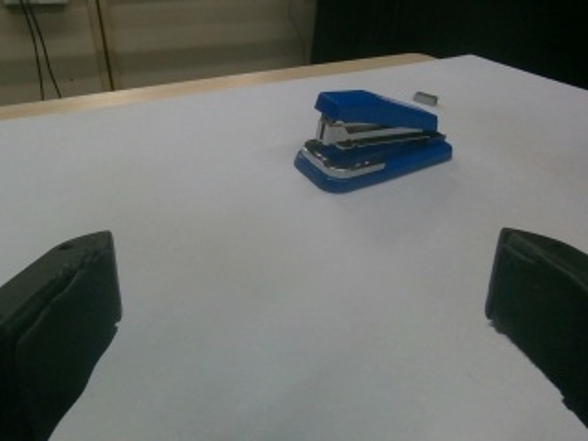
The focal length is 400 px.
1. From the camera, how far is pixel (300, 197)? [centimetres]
28.1
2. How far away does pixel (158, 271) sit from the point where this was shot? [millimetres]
212
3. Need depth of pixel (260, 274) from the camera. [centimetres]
21.8
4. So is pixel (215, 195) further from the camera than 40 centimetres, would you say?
Nope
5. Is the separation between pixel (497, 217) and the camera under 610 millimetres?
Yep
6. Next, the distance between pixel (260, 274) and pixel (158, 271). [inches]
2.2
